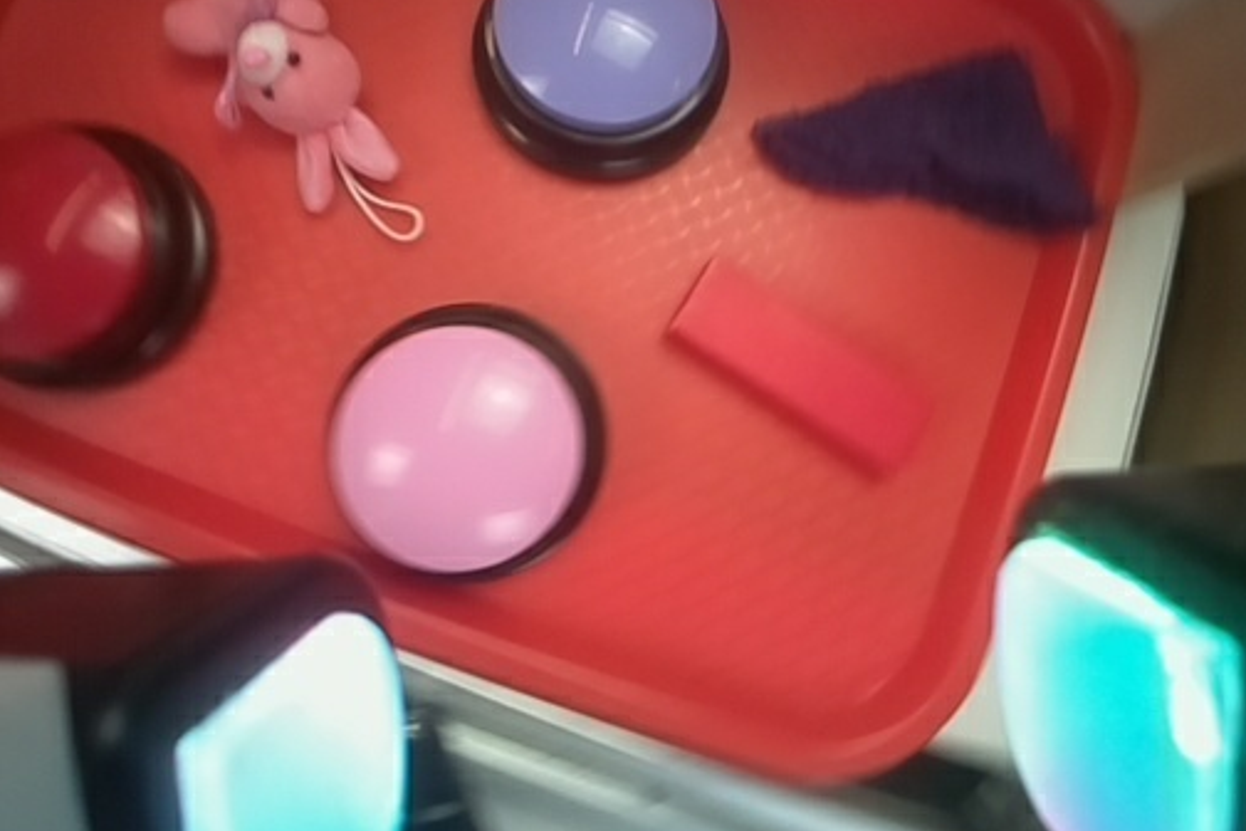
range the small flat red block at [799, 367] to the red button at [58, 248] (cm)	23.1
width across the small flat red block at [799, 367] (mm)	33
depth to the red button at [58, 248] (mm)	224
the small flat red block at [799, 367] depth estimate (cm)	28.2
